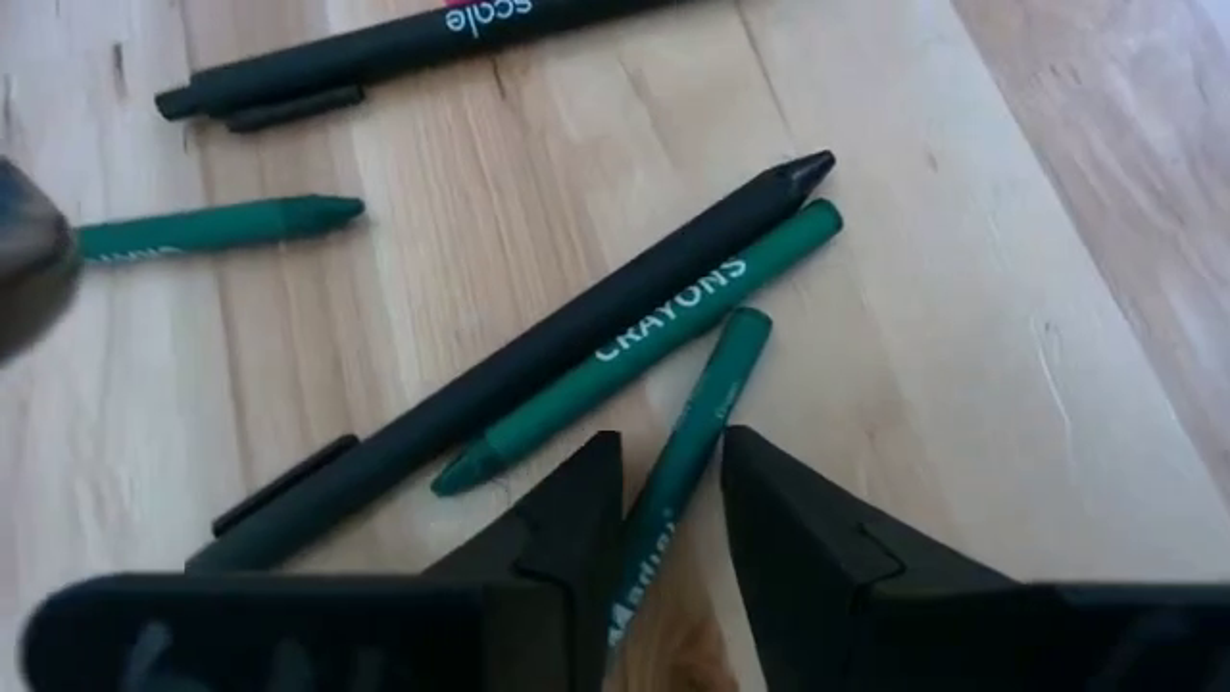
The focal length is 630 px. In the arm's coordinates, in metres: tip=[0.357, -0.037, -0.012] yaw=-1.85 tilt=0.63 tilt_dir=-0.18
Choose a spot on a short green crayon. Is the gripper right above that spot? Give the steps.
Short green crayon: pixel (690, 446)
Spot straight below the gripper: (677, 460)
Offset right in the image ≈ 0.002 m
Offset up in the image ≈ 0.002 m
Image right, in the arm's axes = (cos(yaw), sin(yaw)) = (cos(-1.85), sin(-1.85)) = (-0.276, -0.961)
Image up, in the arm's axes = (-sin(yaw), cos(yaw)) = (0.961, -0.276)
Move = offset right * image right + offset up * image up = 0.002 * (-0.276, -0.961) + 0.002 * (0.961, -0.276) = (0.001, -0.002) m
Goal = tip + move = (0.357, -0.037) + (0.001, -0.002) = (0.358, -0.039) m
Length of the move = sqrt(0.001^2 + (-0.002)^2) = 0.002 m
Lined up (within 0.02 m)? 0.002 < 0.02, so yes
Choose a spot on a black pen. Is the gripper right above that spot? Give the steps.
Black pen: pixel (521, 366)
Spot straight below the gripper: (677, 460)
Offset right in the image ≈ -0.027 m
Offset up in the image ≈ 0.016 m
Image right, in the arm's axes = (cos(yaw), sin(yaw)) = (cos(-1.85), sin(-1.85)) = (-0.276, -0.961)
Image up, in the arm's axes = (-sin(yaw), cos(yaw)) = (0.961, -0.276)
Move = offset right * image right + offset up * image up = -0.027 * (-0.276, -0.961) + 0.016 * (0.961, -0.276) = (0.023, 0.022) m
Goal = tip + move = (0.357, -0.037) + (0.023, 0.022) = (0.380, -0.015) m
Length of the move = sqrt(0.023^2 + 0.022^2) = 0.032 m
Lined up (within 0.02 m)? 0.032 >= 0.02, so no
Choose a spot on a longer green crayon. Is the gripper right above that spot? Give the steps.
Longer green crayon: pixel (644, 350)
Spot straight below the gripper: (677, 460)
Offset right in the image ≈ -0.006 m
Offset up in the image ≈ 0.019 m
Image right, in the arm's axes = (cos(yaw), sin(yaw)) = (cos(-1.85), sin(-1.85)) = (-0.276, -0.961)
Image up, in the arm's axes = (-sin(yaw), cos(yaw)) = (0.961, -0.276)
Move = offset right * image right + offset up * image up = -0.006 * (-0.276, -0.961) + 0.019 * (0.961, -0.276) = (0.020, 0.001) m
Goal = tip + move = (0.357, -0.037) + (0.020, 0.001) = (0.377, -0.036) m
Length of the move = sqrt(0.020^2 + 0.001^2) = 0.02002 m
Lined up (within 0.02 m)? 0.02002 >= 0.02, so no
